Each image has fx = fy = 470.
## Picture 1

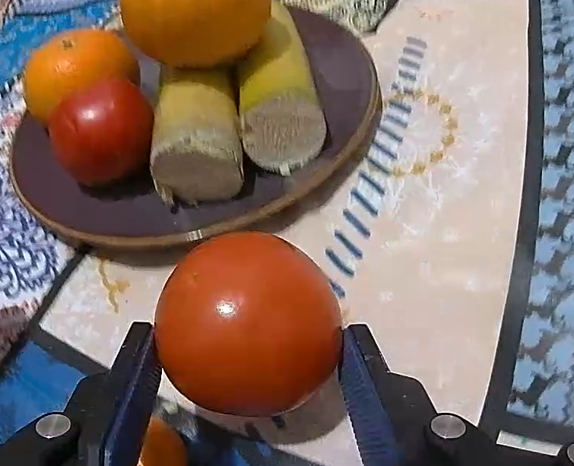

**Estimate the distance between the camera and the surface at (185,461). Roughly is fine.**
124 millimetres

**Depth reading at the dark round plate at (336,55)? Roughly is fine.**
232 millimetres

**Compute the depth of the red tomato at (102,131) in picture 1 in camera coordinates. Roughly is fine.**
181 millimetres

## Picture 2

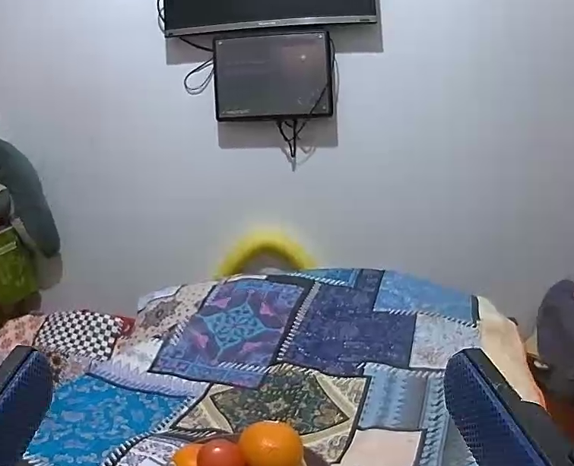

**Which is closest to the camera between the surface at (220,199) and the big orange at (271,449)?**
The big orange at (271,449)

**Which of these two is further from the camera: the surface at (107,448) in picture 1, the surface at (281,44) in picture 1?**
The surface at (281,44) in picture 1

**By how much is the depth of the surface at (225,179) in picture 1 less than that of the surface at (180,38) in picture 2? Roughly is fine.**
1379 millimetres

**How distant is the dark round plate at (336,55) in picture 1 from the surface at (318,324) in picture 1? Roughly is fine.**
168 millimetres

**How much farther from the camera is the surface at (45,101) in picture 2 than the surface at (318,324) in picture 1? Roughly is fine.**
1551 millimetres

